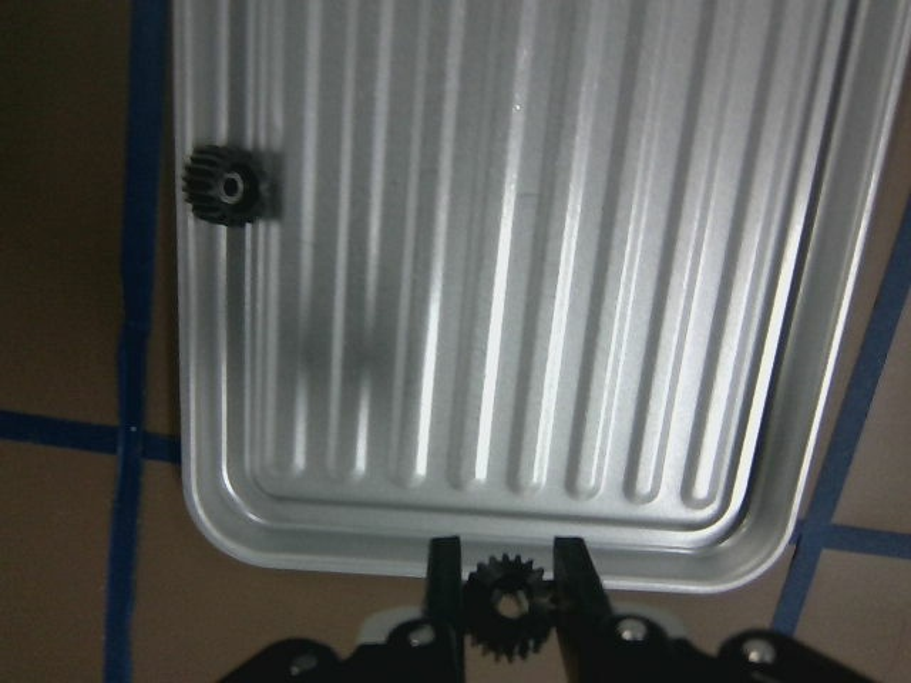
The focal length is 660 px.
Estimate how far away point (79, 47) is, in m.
0.19
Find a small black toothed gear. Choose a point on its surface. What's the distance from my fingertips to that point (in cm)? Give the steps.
Where the fingertips would meet: pixel (507, 579), depth ≈ 16.0 cm
Small black toothed gear: pixel (222, 177), depth ≈ 18.3 cm
Ahead = object depth - fingertip depth = 18.3 - 16.0 = 2.3 cm
Right of the fingertips ≈ -7.7 cm
Down from the fingertips ≈ -10.3 cm
Straight-line distance = √(ahead² + right² + down²) = √(2.3² + (-7.7)² + (-10.3)²) = 13.1 cm
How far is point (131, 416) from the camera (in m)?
0.22
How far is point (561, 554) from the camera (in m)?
0.14
